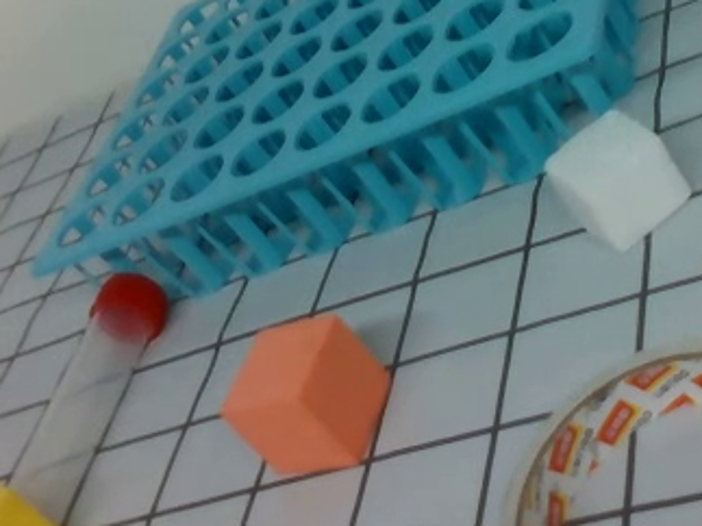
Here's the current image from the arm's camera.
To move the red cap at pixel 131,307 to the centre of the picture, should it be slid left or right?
Right.
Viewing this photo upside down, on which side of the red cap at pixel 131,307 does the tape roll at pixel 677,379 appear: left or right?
Left.
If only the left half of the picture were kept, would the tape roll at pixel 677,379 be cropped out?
Yes.
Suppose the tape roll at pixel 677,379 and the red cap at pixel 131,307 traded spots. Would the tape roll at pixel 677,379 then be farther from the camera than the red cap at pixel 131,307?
Yes.
